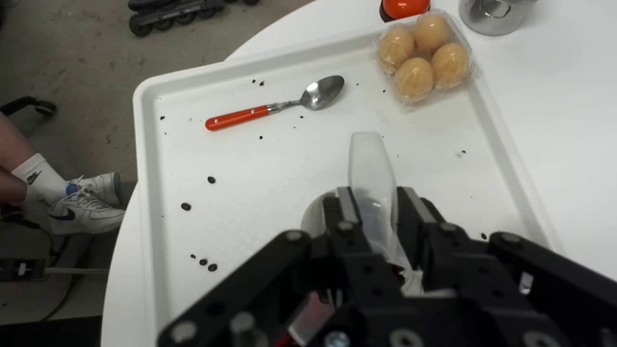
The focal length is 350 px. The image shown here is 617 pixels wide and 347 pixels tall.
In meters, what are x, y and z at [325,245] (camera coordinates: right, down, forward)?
(0.006, 0.026, 0.127)

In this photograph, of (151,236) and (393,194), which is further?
(151,236)

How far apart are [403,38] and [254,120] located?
21.4 cm

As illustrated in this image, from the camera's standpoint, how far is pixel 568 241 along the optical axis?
0.392 metres

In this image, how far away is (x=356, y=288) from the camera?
0.301 ft

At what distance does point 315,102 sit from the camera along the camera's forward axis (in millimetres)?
462

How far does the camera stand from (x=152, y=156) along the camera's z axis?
459 millimetres

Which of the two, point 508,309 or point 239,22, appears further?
point 239,22

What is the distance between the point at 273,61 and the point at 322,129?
118 mm

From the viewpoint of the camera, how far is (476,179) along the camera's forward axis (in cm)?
41.8

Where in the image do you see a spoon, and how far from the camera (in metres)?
(241, 116), 0.463 metres

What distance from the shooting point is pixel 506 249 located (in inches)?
4.59

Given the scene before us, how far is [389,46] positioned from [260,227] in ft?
0.897

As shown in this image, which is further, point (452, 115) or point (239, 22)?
point (239, 22)

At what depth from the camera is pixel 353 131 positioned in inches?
17.83

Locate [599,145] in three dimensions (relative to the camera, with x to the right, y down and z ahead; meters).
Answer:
(0.356, -0.034, 0.432)

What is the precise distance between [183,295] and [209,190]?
0.415ft

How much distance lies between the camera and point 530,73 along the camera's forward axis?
1.542 feet

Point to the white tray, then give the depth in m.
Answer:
(147, 202), 0.430 m
